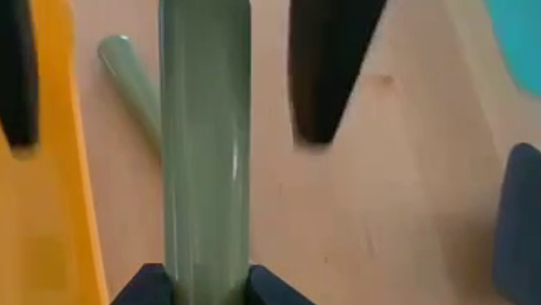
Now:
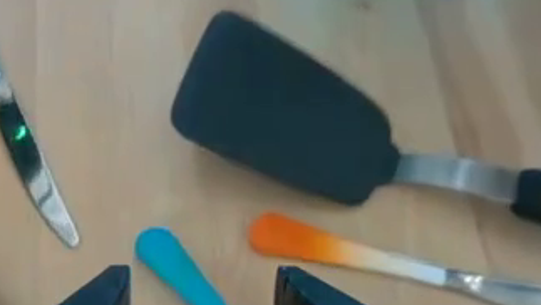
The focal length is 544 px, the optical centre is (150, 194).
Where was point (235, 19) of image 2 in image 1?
[533, 155]
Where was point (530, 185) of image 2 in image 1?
out of view
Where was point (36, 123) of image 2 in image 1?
[254, 249]
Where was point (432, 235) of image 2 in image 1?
out of view
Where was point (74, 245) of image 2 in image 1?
out of view
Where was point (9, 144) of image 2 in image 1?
hidden
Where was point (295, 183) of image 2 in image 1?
out of view
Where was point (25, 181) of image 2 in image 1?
out of view
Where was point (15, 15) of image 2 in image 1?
hidden
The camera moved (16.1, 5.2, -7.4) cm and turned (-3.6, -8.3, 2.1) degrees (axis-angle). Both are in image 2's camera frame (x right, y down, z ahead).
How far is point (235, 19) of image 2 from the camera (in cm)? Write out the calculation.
Match in image 1: (533, 155)
Lens distortion: small
With the camera's turn undone = (533, 155) rotated by (3.6, 8.3, -2.1) degrees = (666, 96)
Disparity in x = 666 - 235 = 431 px
Pixels from centre = 666 - 150 = 516 px
Depth = (focal length · move right - pixels from centre · move ahead) / disparity = (544 · 16.1 - 516 · (-7.4)) / 431 = (8758.4 - (-3818.4)) / 431 = 12576.8 / 431 = 29.2 cm
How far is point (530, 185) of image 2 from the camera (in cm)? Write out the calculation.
Match in image 1: out of view, so can't triangulate
Estimated depth ≈ 26.6 cm
